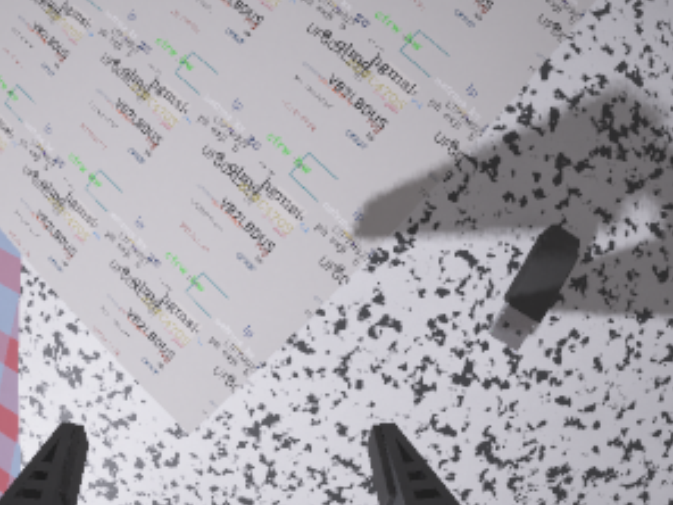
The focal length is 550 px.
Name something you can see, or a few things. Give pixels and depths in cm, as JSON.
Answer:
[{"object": "plug", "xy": [535, 285], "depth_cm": 17.2}]

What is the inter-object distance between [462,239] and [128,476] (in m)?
0.164

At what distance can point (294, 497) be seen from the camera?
19.9 centimetres

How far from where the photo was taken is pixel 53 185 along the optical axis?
197 millimetres

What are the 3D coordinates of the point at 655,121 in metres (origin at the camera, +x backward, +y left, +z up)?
(-0.170, -0.115, 0.045)

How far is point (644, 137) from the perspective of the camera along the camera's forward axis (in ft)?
0.561

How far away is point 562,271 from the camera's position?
17.0cm

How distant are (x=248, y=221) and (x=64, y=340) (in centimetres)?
9.4

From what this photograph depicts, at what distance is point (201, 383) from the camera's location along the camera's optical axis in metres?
0.198

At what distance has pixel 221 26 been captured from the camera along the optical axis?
0.601 ft

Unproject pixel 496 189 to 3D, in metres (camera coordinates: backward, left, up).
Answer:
(-0.179, -0.054, 0.021)

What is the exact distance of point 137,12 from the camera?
7.32 inches

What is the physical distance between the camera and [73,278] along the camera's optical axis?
0.656ft
